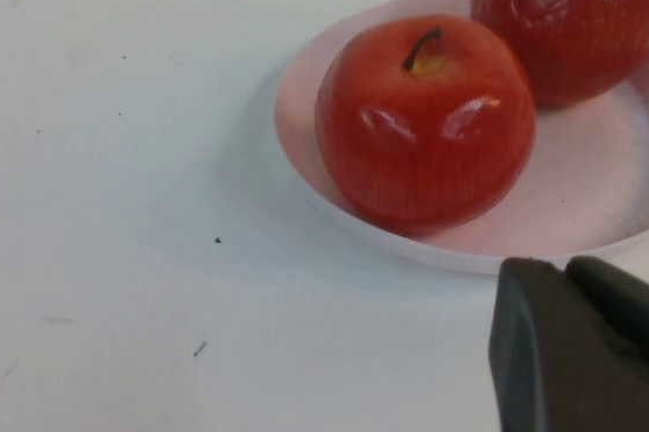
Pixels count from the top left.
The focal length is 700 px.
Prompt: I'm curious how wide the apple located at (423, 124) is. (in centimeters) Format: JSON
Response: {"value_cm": 7.5}

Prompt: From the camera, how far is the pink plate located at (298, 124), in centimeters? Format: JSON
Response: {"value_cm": 32.8}

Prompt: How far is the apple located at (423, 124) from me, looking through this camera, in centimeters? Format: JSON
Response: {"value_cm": 22.6}

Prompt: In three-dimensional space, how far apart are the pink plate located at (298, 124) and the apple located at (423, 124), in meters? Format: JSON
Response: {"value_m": 0.110}

